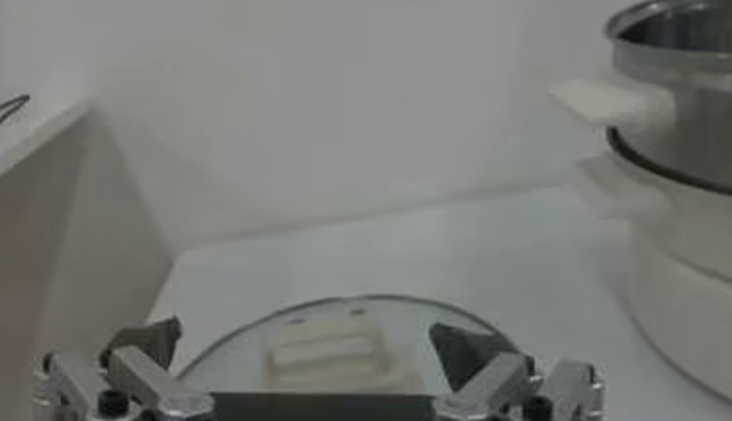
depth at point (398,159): 0.751 meters.
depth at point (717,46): 0.502 meters.
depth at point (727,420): 0.420 meters.
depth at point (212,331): 0.592 meters.
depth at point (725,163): 0.354 meters.
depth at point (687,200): 0.382 meters.
